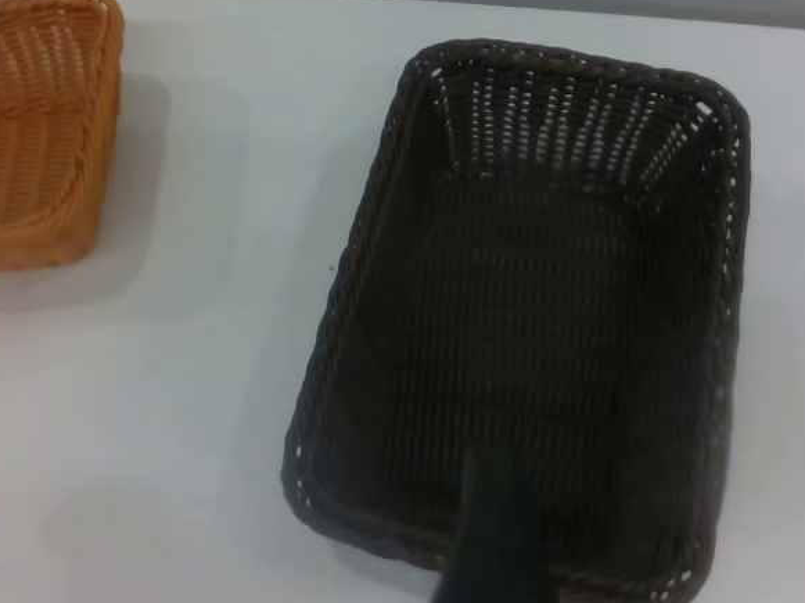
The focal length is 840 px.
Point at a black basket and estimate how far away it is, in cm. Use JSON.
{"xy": [535, 304], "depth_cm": 52.1}
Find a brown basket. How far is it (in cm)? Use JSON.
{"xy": [29, 63], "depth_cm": 61.3}
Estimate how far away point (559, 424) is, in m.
0.481
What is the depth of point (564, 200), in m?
0.558
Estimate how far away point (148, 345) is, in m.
0.542
